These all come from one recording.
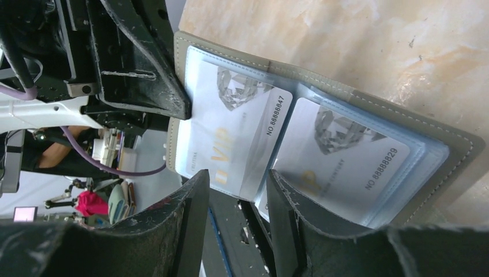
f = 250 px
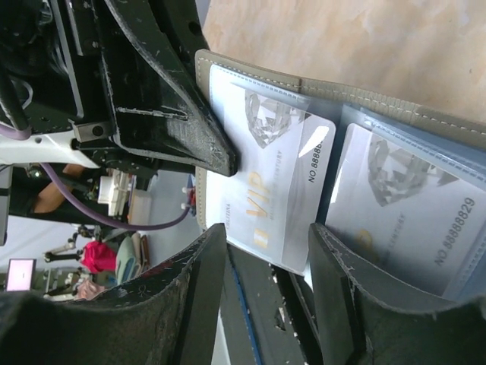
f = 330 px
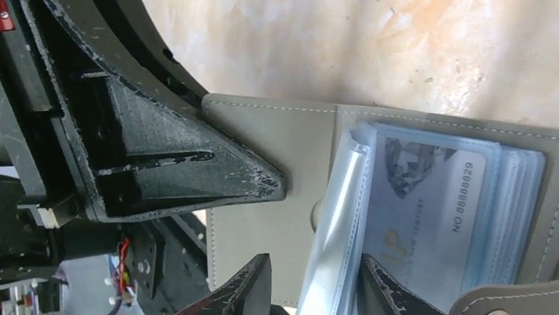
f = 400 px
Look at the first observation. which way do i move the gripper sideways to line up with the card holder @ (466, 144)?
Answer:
right
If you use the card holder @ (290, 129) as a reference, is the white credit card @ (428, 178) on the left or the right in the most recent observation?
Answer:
right
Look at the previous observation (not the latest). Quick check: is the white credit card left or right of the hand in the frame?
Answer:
right
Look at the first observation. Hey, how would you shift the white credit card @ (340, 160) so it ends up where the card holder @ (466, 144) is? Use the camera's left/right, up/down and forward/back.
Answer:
right 5.0 cm, then up 0.8 cm, then back 1.6 cm
